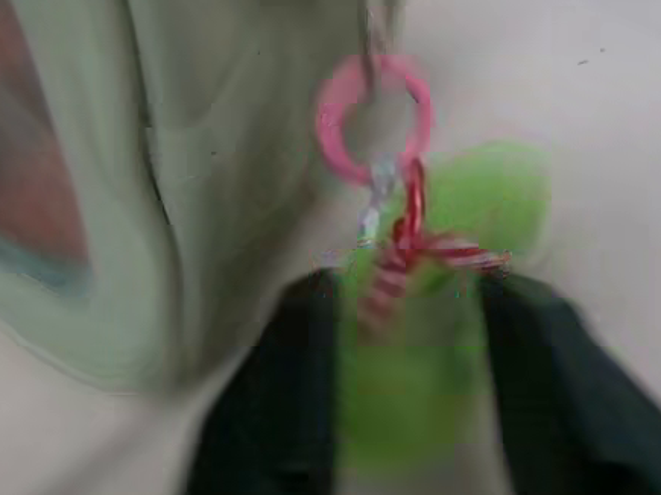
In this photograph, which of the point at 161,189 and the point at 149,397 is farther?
the point at 149,397

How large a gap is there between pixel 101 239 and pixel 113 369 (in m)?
0.038

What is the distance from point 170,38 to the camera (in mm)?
78

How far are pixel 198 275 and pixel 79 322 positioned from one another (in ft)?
0.109

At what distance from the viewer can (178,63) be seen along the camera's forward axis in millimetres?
81

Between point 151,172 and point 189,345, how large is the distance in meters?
0.043

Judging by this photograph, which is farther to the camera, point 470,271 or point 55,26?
point 470,271

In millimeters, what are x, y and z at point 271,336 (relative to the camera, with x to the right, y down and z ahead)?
(-7, 11, 78)

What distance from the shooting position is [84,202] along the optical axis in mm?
97

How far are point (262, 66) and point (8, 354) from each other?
0.090 m

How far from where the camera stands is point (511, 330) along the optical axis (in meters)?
0.082

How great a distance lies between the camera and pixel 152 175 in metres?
0.090

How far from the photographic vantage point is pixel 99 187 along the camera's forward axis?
0.305 feet

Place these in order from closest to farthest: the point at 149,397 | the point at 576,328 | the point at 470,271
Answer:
1. the point at 576,328
2. the point at 470,271
3. the point at 149,397

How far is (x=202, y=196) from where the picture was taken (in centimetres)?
9.8

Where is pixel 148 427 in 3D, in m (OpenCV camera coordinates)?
(-0.038, 0.038, 0.127)

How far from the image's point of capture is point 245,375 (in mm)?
73

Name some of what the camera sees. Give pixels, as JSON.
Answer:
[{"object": "pink ring", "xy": [373, 119]}, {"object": "green plush keychain", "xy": [439, 302]}]
